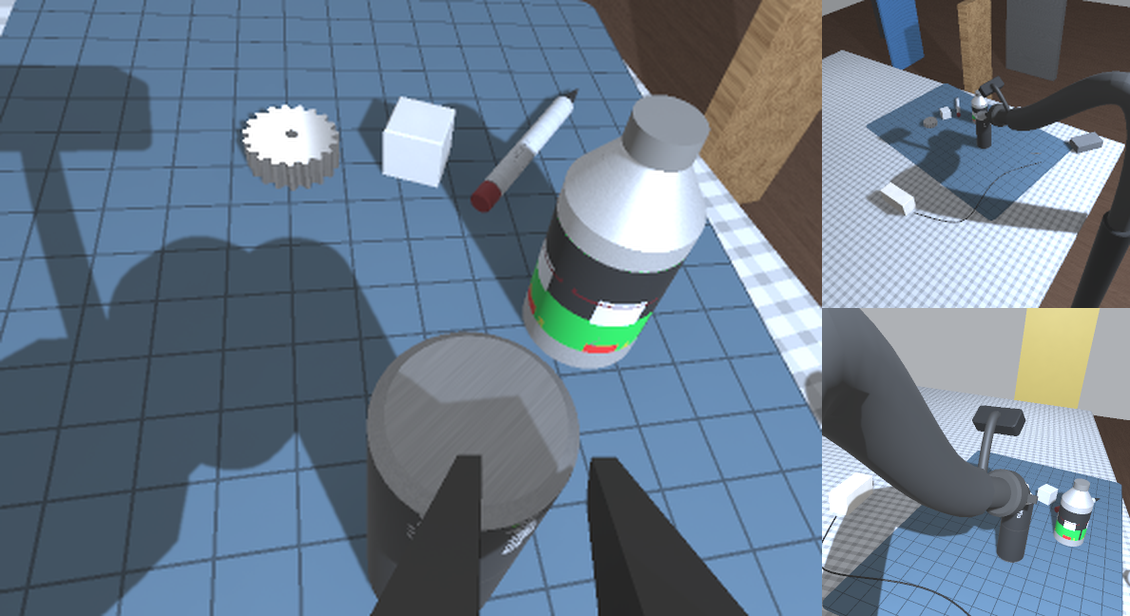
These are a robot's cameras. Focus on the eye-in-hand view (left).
The actual distance between the marker @ (522, 153) and the gear @ (292, 146) is close to 13.9 cm.
Of the pair the bottle @ (619, 237) and the can @ (471, 418), the one farther out is the bottle.
Between the block @ (418, 140) and pixel (327, 547), the greater distance from the camera belongs to the block @ (418, 140).
From where the picture was taken, the marker @ (522, 153) is about 39.4 cm away.
The camera is separated from the gear @ (292, 146) by 37.6 cm.
In camera coordinates, pixel (648, 26) has a depth of 229.1 cm.
Seen from the camera, of pixel (241, 413) and pixel (419, 72) the further one is pixel (419, 72).
Between pixel (239, 194) and pixel (239, 385), the more distant from the lens is pixel (239, 194).
